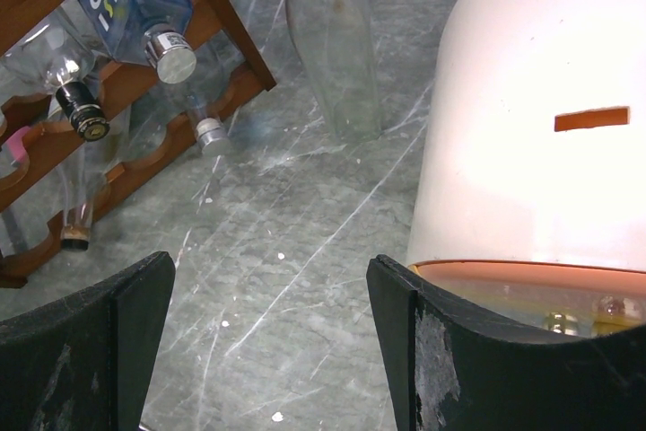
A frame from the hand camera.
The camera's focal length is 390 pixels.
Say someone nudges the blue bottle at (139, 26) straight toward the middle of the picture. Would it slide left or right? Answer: Right.
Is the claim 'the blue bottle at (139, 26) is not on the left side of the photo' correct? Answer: No.
